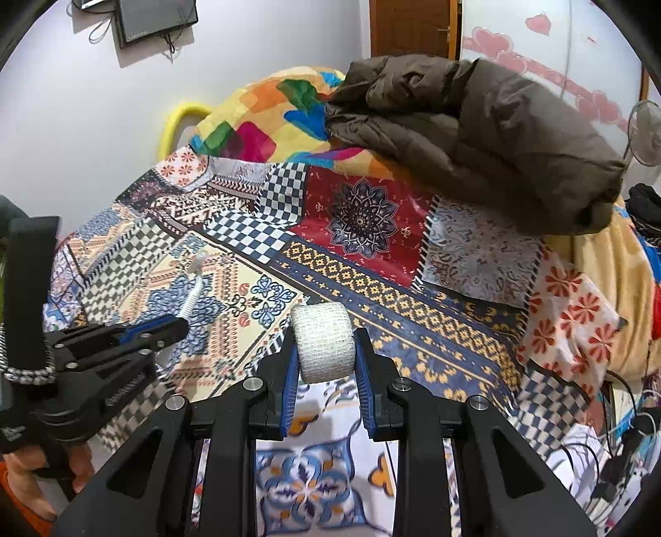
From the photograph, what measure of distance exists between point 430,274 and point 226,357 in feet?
0.854

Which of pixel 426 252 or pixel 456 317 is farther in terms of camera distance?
pixel 426 252

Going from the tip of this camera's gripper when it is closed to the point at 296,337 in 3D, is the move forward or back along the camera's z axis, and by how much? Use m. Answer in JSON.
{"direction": "back", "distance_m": 0.025}

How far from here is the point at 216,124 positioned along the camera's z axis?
56.9cm

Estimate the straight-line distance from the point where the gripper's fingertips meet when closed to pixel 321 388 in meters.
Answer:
0.104

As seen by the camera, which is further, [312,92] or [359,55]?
[359,55]

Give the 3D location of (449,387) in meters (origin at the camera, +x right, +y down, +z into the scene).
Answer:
(0.116, 0.105, 0.196)

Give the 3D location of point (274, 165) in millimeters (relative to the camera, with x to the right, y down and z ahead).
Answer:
(-92, -202, 444)

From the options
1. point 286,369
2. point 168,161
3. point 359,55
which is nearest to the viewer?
point 286,369

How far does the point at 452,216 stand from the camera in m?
0.281

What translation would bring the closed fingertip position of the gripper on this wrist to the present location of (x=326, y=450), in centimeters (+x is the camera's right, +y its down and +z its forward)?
(0.2, 11.1, 4.5)

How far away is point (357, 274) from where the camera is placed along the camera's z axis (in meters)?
0.281

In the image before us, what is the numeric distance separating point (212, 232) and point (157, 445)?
1.145ft

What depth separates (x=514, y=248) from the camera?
0.245 m

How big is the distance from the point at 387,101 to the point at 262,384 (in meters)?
0.376

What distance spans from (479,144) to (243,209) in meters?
0.412

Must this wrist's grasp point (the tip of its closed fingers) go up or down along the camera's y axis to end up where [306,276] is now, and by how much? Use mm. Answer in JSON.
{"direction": "up", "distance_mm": 33}

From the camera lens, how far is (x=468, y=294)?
0.275 m

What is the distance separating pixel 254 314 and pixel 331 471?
0.569 feet

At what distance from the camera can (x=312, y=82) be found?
631 mm

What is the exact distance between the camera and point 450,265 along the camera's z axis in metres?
0.285

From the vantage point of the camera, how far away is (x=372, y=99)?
335 millimetres

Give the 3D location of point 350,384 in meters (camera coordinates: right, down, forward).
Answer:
(0.024, 0.098, 0.210)

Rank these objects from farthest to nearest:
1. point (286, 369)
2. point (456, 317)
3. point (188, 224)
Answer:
1. point (188, 224)
2. point (456, 317)
3. point (286, 369)

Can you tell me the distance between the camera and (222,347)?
240mm

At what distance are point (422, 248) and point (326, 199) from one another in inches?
6.46

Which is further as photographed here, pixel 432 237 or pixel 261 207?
pixel 261 207
